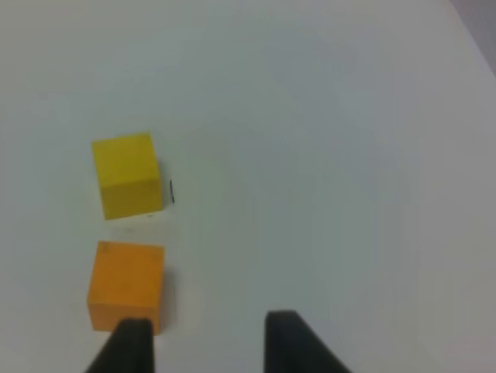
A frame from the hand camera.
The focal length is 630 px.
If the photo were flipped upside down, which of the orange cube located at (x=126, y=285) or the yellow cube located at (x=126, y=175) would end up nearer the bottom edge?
the yellow cube
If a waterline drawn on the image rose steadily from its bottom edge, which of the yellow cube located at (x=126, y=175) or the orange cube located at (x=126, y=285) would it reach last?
the yellow cube
